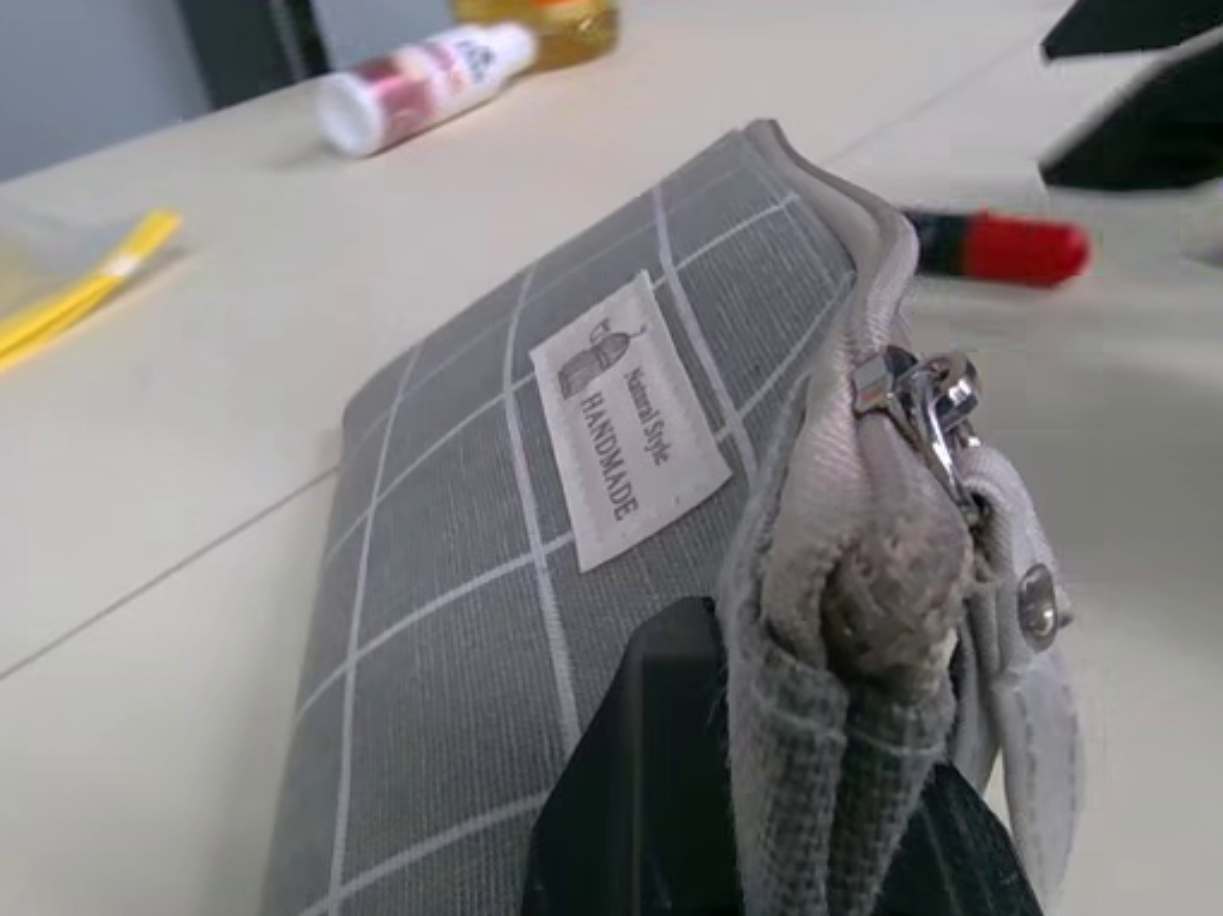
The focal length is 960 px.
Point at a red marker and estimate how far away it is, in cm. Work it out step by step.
Location: (981, 245)
Opposite edges: (990, 278), (998, 216)
Size in the image = sqrt((998 - 990)^2 + (278 - 216)^2) = 63 px
Physical size ≈ 1.8 cm
Depth = focal length * physical size / size in the image = 960 * 1.8 / 63 = 27.4 cm
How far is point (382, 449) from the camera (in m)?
0.21
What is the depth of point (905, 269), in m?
0.12
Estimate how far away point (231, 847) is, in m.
0.17
